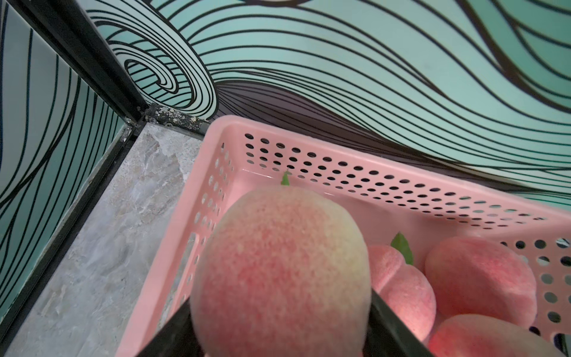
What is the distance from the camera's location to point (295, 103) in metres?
0.210

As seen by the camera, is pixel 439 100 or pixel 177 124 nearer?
pixel 439 100

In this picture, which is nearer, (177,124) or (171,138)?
(171,138)

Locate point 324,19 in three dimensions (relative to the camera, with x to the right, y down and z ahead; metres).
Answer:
(0.029, -0.104, 0.136)

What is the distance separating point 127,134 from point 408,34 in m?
0.336

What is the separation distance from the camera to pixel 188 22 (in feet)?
0.548

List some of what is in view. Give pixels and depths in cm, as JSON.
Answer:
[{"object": "held peach", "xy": [280, 262], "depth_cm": 6.2}, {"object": "pink basket", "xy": [309, 145], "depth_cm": 17.3}]

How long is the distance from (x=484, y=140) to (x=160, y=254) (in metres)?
0.280

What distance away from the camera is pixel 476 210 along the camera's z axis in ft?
0.644

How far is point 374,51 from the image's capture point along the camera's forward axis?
0.144 metres

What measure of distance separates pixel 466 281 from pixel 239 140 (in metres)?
0.233

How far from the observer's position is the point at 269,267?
0.062 metres

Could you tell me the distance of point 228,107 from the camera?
0.245 metres

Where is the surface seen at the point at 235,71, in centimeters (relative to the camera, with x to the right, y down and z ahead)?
(-4.5, -10.2, 19.6)

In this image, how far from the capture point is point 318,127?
22.9 cm

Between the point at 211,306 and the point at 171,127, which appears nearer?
the point at 211,306

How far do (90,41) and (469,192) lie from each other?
38.0 centimetres

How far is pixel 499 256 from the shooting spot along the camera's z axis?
0.170m
